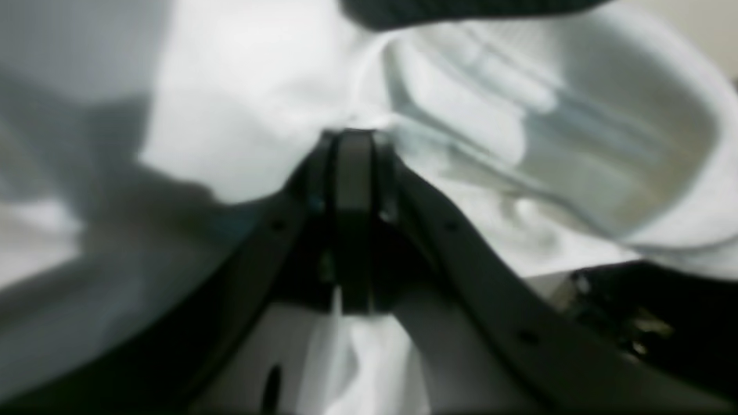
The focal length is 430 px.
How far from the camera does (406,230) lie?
3.37 inches

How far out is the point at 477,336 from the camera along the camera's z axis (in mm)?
62

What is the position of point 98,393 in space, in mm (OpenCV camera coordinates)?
(-31, 21, 51)

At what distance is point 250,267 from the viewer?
2.93 inches

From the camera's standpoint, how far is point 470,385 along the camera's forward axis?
67 millimetres

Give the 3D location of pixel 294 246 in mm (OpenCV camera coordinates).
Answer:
(-14, 7, 80)

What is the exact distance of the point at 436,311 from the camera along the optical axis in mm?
76

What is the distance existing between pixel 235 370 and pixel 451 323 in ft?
0.110

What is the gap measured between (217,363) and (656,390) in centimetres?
5.4

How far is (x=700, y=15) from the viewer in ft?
0.587

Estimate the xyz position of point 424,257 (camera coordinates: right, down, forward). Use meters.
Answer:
(0.010, 0.009, 0.079)

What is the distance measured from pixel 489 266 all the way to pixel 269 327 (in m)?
0.038

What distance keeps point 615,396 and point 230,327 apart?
0.050 m

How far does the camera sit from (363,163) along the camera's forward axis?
9.9cm

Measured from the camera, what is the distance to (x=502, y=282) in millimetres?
70

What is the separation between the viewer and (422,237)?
8.2 cm

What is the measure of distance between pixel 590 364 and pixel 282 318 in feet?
0.159
